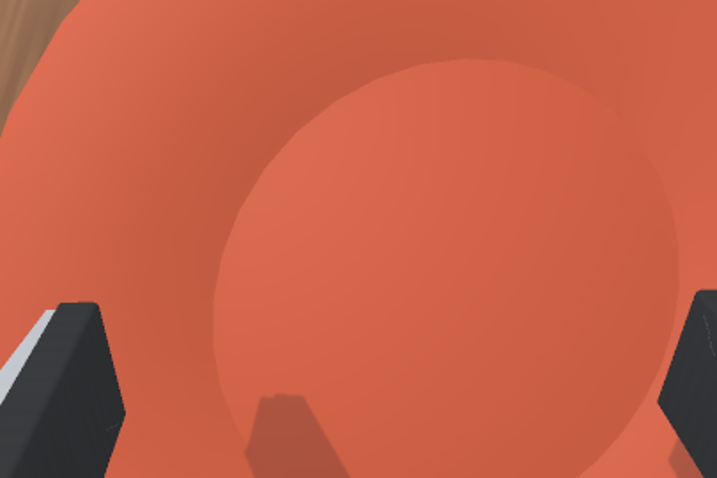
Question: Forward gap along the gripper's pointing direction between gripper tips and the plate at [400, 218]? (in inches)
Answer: 2.0

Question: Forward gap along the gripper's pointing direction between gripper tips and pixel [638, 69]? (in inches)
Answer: 2.6

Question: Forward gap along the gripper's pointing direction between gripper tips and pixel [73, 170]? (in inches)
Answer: 1.3

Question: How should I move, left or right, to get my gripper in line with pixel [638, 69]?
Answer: right

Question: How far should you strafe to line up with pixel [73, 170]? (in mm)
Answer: left: 55

